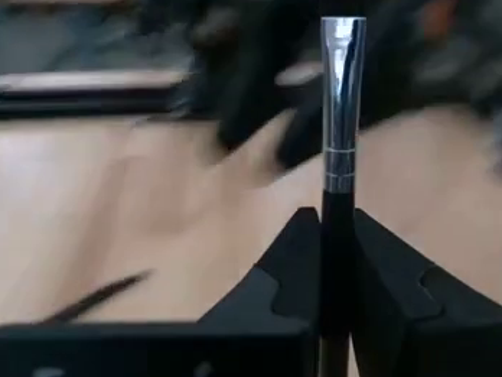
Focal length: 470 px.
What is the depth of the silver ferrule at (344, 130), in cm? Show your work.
Real size ≈ 3.4 cm
Endpoints: (344, 18), (344, 192)
Apparent size = 192 − 18 = 174 px
Depth = focal length × real size / apparent size = 470 × 3.4 / 174 = 9.2 cm
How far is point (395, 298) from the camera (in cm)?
6.6
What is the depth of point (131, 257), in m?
0.42
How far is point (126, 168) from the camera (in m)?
0.56
